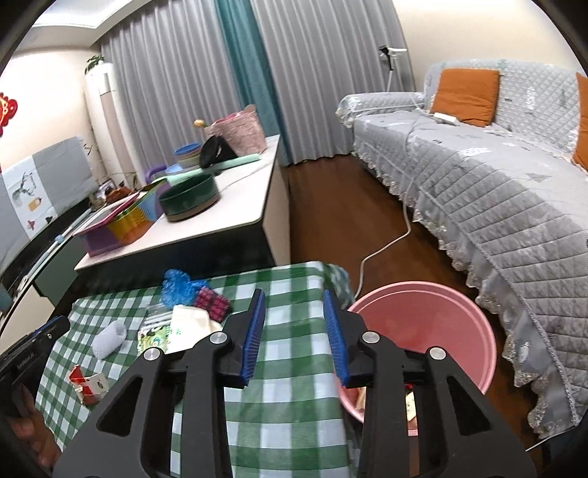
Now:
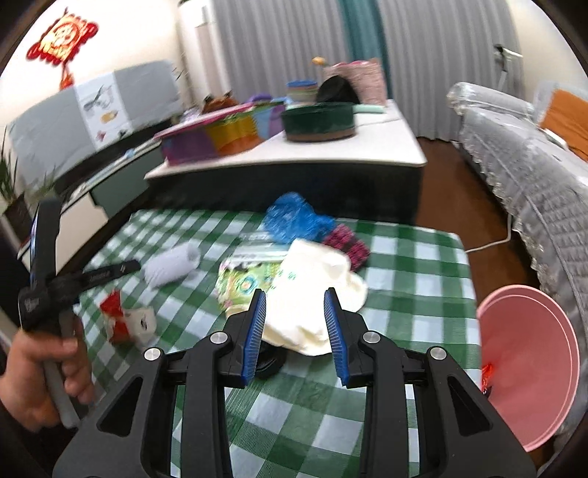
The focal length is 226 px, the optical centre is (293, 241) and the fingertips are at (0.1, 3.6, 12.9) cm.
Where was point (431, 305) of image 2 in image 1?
[280, 331]
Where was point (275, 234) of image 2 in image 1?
[168, 302]
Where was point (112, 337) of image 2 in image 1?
[83, 399]
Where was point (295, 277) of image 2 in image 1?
[180, 332]
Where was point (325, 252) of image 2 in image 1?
[194, 310]
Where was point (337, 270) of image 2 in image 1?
[203, 321]
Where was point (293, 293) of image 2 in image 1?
[181, 343]
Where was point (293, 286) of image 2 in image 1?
[180, 338]
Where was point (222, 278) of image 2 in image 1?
[140, 342]
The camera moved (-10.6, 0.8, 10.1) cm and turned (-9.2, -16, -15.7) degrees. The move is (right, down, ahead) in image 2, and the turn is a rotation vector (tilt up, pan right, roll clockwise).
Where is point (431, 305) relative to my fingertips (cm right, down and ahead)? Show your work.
Match in image 1: (280, 331)
Lens distortion: too large to triangulate
Depth ≈ 20.0 cm
Right of the camera ≈ 14.5 cm
Down from the camera ≈ 6.8 cm
From the fingertips = (right, down, depth) - fingertips = (14.5, 6.8, 20.0) - (0.1, 3.6, 12.9) = (14.4, 3.2, 7.1) cm
Between the fingers? no
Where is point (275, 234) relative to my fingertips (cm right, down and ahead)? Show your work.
Match in image 1: (168, 302)
Lens distortion: too large to triangulate
Depth ≈ 30.0 cm
Right of the camera = (x - centre x) × depth / focal length = (275 - 293) × 30.0 / 226 = -2.4 cm
Down from the camera = (y - centre y) × depth / focal length = (234 - 241) × 30.0 / 226 = -0.9 cm
From the fingertips = (right, down, depth) - fingertips = (-2.4, -0.9, 30.0) - (0.1, 3.6, 12.9) = (-2.5, -4.5, 17.1) cm
Between the fingers? no
